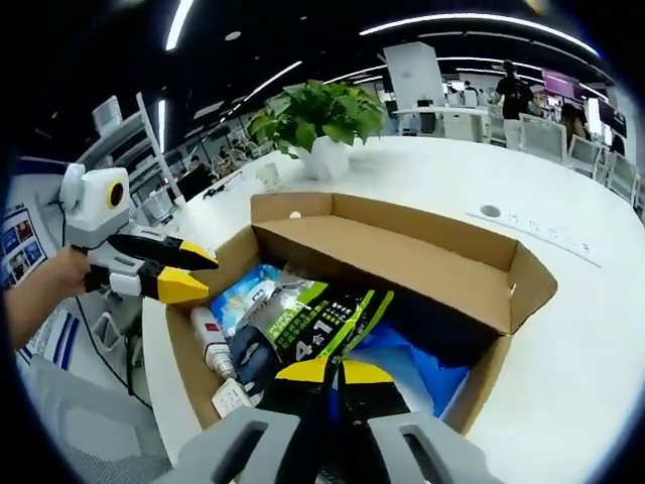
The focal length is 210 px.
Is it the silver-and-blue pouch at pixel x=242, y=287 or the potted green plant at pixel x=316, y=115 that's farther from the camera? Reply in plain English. For the silver-and-blue pouch at pixel x=242, y=287 versus the potted green plant at pixel x=316, y=115, the deeper object is the potted green plant.
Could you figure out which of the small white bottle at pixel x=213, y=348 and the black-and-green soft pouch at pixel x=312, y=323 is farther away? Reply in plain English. From the camera's viewpoint, the farther of the small white bottle at pixel x=213, y=348 and the black-and-green soft pouch at pixel x=312, y=323 is the small white bottle.
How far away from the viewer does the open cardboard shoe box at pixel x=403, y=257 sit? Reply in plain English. From where the picture was taken, the open cardboard shoe box at pixel x=403, y=257 is about 7.2 inches away.
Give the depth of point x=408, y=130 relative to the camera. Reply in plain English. Relative to the camera, point x=408, y=130 sits at a depth of 147.9 inches.
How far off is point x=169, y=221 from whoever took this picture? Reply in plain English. In this image, the depth of point x=169, y=221 is roughly 26.8 inches.
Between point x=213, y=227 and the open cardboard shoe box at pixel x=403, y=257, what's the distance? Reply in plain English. The straight-line distance between point x=213, y=227 and the open cardboard shoe box at pixel x=403, y=257 is 23.2 inches.
